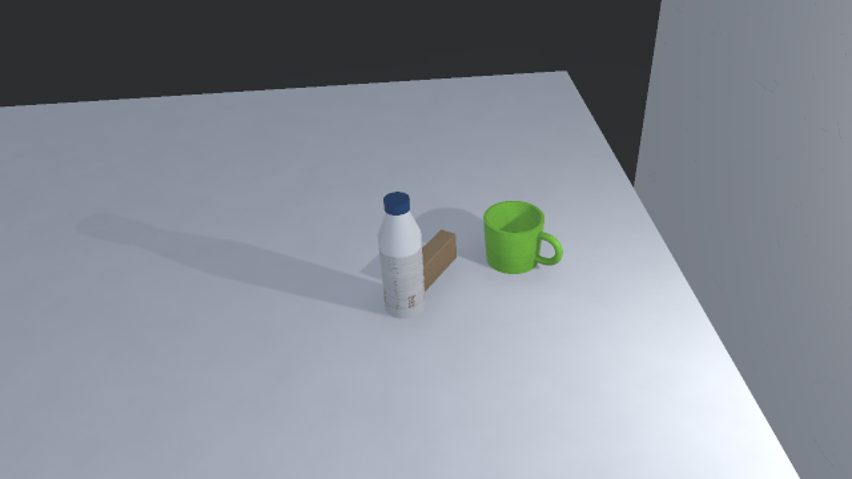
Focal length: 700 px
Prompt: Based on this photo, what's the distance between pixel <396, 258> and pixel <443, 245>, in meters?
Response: 0.12 m.

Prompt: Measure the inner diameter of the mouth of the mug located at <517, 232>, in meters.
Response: 0.07 m.

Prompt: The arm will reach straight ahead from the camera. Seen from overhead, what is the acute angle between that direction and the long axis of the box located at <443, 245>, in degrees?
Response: 33 deg.

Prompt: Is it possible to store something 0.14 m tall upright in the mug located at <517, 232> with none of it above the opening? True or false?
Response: False.

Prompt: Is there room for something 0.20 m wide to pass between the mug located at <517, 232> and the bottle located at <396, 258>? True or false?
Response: False.

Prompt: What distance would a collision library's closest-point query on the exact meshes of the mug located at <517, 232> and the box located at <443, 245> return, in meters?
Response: 0.04 m.

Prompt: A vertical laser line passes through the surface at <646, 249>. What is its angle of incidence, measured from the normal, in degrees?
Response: 0 deg.

